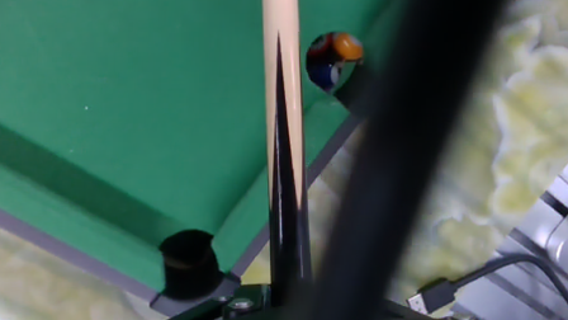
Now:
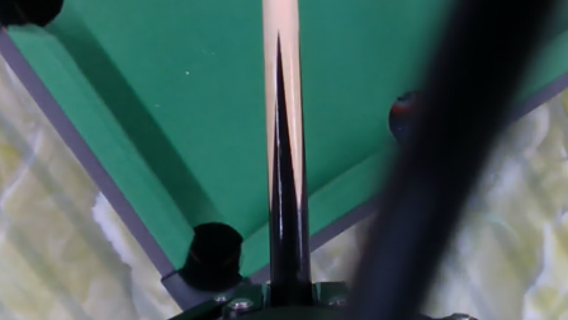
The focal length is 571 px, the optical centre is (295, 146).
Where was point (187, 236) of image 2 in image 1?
[156, 260]
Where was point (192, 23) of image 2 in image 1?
[69, 57]
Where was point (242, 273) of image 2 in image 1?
[222, 269]
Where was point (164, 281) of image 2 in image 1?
[152, 305]
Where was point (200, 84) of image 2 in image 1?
[106, 113]
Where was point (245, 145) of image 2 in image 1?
[177, 152]
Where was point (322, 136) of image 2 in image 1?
[249, 114]
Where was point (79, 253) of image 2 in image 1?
[66, 292]
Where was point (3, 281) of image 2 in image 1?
out of view
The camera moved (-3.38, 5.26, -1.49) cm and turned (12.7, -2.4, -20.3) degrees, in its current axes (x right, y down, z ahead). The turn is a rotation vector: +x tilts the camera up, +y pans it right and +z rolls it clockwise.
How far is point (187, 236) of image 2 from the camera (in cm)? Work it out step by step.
Match in image 1: (156, 260)
Lens distortion: small
Corrected for the turn = (156, 260) rotated by (-12.7, 2.4, 20.3) degrees = (118, 339)
Parallax in y = 339 - 236 = 103 px
Pixels from centre = 339 - 146 = 193 px
Depth = (focal length * move down - pixels from centre * move ahead) / parallax = (571 * 5.26 - 193 * (-1.49)) / 103 = (3003.46 - (-287.57)) / 103 = 3291.03 / 103 = 32.0 cm
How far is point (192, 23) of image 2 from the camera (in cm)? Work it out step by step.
Match in image 1: (69, 57)
Lens distortion: small
Corrected for the turn = (69, 57) rotated by (-12.7, 2.4, 20.3) degrees = (122, 116)
Parallax in y = 116 - 23 = 93 px
Pixels from centre = 116 - 146 = -30 px
Depth = (focal length * move down - pixels from centre * move ahead) / parallax = (571 * 5.26 - (-30) * (-1.49)) / 93 = (3003.46 - 44.7) / 93 = 2958.76 / 93 = 31.8 cm
